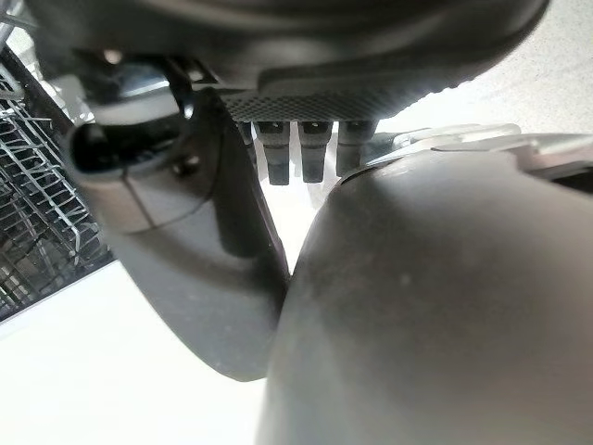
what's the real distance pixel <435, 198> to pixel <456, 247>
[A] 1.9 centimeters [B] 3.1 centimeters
[A]
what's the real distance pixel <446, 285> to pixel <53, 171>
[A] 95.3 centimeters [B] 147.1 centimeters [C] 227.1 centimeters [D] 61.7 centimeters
[D]
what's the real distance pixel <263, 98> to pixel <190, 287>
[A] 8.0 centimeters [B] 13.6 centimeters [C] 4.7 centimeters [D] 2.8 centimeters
[C]
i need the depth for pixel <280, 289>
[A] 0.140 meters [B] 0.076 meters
[B]
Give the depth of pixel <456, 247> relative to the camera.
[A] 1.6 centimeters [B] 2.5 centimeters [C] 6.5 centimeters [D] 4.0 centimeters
[C]
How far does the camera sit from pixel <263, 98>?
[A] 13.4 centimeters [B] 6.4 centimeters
[B]
